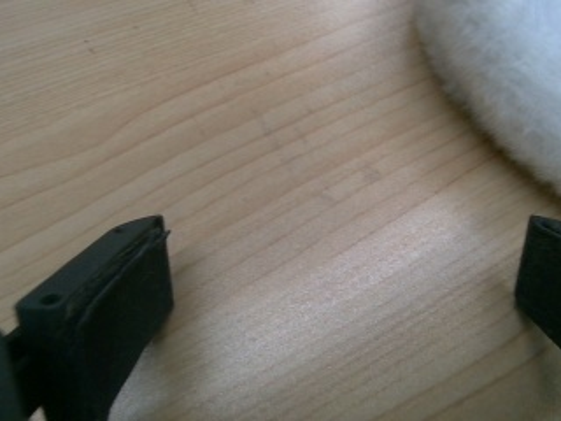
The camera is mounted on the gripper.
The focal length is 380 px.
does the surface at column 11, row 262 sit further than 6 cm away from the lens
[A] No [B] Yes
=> B
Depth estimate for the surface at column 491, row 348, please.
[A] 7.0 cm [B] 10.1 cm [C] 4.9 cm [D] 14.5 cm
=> B
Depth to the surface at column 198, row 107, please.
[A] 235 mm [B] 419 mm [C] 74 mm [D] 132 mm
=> D
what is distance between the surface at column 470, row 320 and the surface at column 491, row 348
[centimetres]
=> 0.9 cm
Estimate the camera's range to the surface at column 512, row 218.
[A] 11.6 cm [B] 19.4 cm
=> A
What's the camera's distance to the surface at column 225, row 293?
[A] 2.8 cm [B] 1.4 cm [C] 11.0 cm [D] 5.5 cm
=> C
